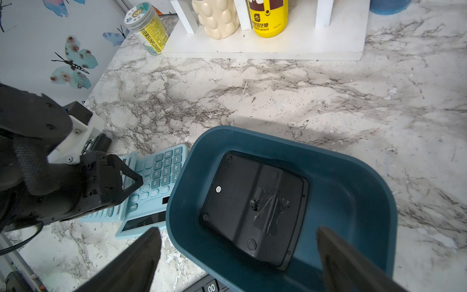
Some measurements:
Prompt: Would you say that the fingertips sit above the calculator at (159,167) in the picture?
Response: No.

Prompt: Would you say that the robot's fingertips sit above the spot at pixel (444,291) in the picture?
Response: Yes.

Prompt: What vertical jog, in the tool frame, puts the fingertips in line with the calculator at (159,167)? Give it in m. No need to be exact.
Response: Down 0.09 m.

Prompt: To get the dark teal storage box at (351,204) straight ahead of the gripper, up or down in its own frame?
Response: Down.

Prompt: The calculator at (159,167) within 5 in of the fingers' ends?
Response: No.

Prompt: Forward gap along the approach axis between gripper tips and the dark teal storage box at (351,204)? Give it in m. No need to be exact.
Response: 0.10 m.

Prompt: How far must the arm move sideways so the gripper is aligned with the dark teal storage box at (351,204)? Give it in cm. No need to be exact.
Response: Right 15 cm.

